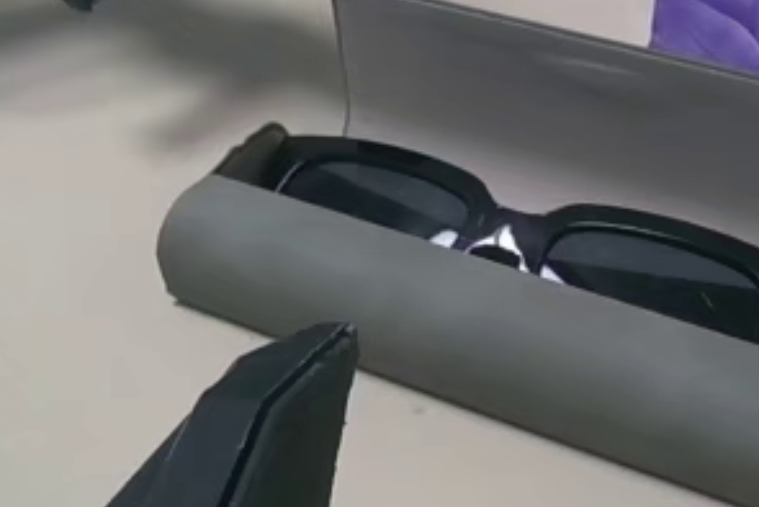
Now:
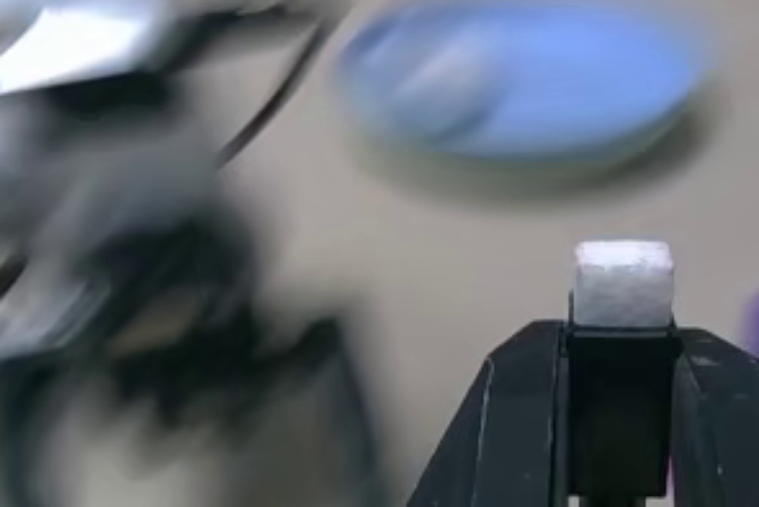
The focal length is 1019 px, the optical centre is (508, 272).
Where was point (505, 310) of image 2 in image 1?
out of view
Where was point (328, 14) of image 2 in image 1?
out of view
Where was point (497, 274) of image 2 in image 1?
out of view
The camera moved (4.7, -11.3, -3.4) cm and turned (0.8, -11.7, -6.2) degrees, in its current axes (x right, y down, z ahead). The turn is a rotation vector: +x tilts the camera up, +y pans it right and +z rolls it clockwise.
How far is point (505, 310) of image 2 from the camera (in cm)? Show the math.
In image 1: out of view, so can't triangulate
Depth by eye: about 41.0 cm
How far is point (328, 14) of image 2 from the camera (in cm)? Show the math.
In image 1: out of view, so can't triangulate
Depth by eye: about 61.8 cm
